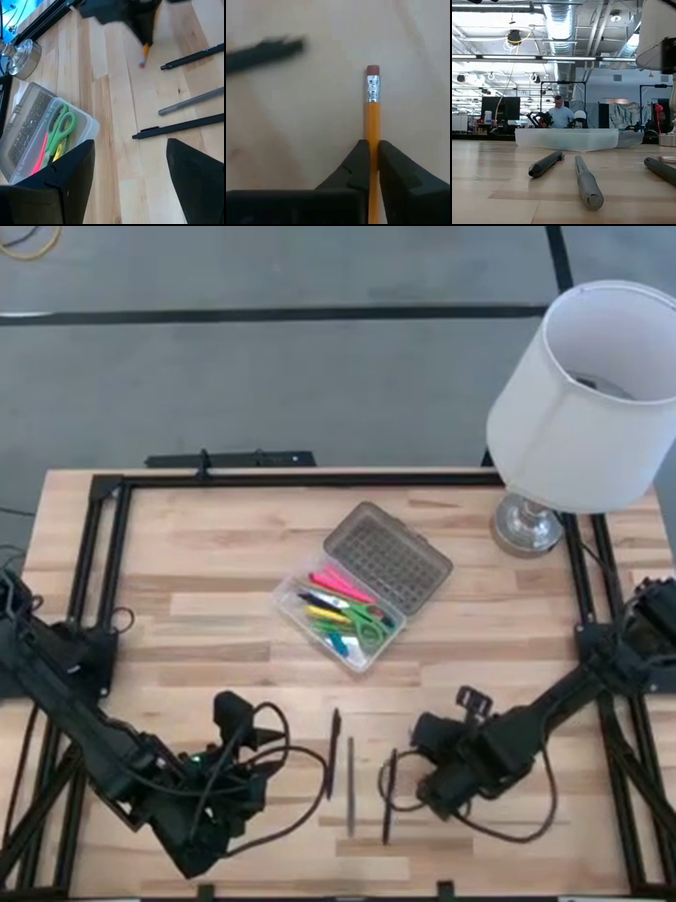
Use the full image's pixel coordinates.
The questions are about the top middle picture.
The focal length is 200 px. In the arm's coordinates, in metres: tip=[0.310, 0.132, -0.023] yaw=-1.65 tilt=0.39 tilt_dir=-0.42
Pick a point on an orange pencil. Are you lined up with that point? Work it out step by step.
Orange pencil: at (371, 118)
Going straight down, the gripper lands at: (371, 147)
Error right in the picture ≈ -0.002 m
Error up in the picture ≈ 0.016 m
Picture right, in the arm's axes = (cos(yaw), sin(yaw)) = (cos(-1.65), sin(-1.65)) = (-0.079, -0.997)
Picture up, in the arm's axes = (-sin(yaw), cos(yaw)) = (0.997, -0.079)
Move = error right · picture right + error up · picture up = -0.002 · (-0.079, -0.997) + 0.016 · (0.997, -0.079) = (0.016, 0.001) m
Goal = tip + move = (0.310, 0.132) + (0.016, 0.001) = (0.326, 0.133) m
Length of the move = √(0.016² + 0.001²) = 0.016 m
Lined up (within 0.02 m)? 0.016 < 0.02, so yes
